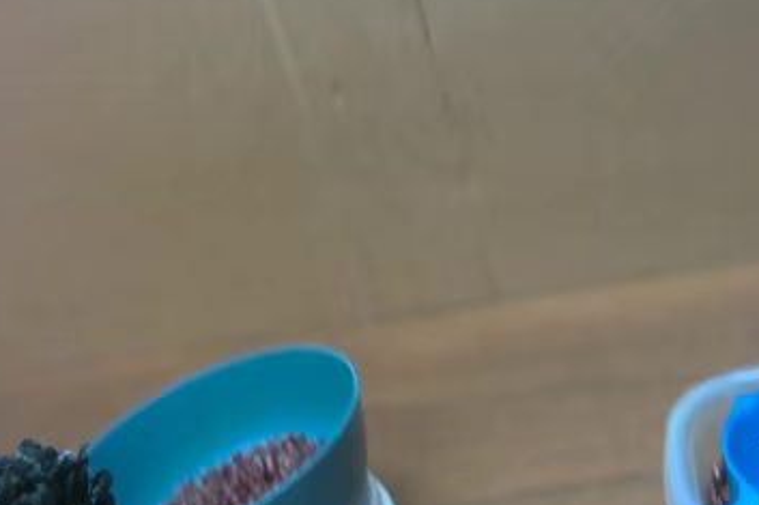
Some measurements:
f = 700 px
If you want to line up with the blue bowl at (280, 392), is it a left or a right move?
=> Left, judging by the image.
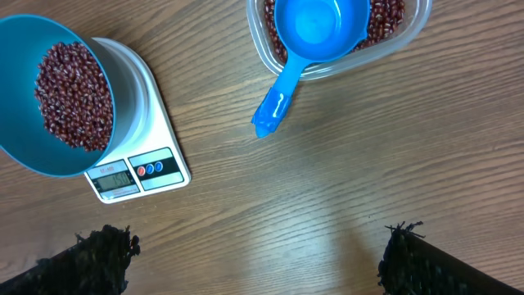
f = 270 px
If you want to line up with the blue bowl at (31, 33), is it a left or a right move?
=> Left, judging by the image.
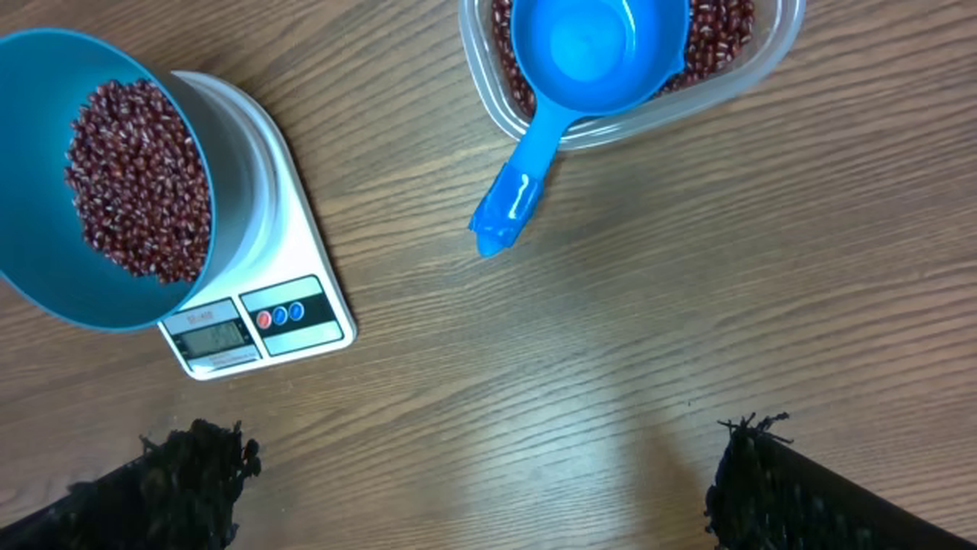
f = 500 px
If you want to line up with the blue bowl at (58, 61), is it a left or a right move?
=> Left, judging by the image.
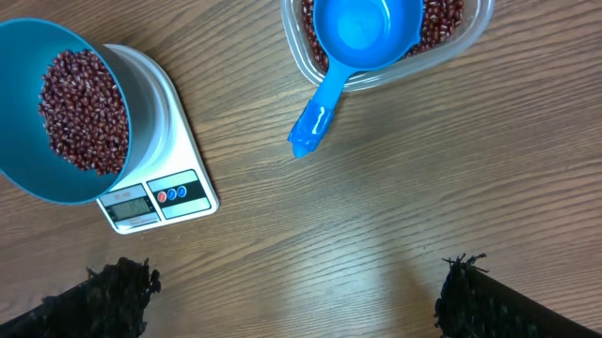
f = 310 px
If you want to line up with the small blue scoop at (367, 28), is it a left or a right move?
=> Right, judging by the image.
